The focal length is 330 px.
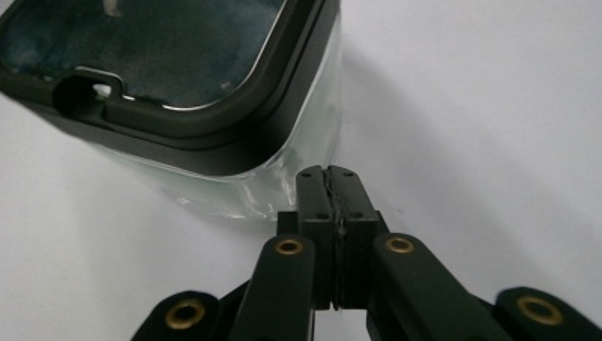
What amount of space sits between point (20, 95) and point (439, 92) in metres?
0.158

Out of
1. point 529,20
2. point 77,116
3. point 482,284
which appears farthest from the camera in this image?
point 529,20

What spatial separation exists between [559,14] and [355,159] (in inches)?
5.33

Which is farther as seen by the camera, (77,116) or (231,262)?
(231,262)

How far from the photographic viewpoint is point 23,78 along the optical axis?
0.248 feet

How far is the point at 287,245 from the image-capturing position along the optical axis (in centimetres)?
7.2

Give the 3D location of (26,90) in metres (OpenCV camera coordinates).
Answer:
(-0.064, -0.018, 0.074)

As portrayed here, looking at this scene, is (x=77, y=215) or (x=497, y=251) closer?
(x=497, y=251)

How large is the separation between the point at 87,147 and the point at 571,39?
0.250 meters

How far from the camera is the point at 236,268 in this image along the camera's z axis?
133mm

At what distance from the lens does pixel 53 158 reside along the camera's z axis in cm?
16.6

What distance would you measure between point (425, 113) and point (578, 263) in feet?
0.270

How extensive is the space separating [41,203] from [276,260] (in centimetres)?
15.1

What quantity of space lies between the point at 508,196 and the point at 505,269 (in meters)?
0.030

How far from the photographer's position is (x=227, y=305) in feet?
0.200

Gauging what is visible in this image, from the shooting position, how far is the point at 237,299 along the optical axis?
0.065m

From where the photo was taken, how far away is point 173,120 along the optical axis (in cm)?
7.0

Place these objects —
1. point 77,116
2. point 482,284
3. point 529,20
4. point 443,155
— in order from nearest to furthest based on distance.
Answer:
point 77,116, point 482,284, point 443,155, point 529,20

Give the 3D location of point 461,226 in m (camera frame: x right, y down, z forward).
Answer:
(0.065, 0.022, 0.132)

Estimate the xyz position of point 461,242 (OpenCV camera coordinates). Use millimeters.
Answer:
(63, 28, 129)

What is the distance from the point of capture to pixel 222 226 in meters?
0.141

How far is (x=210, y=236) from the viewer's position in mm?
140
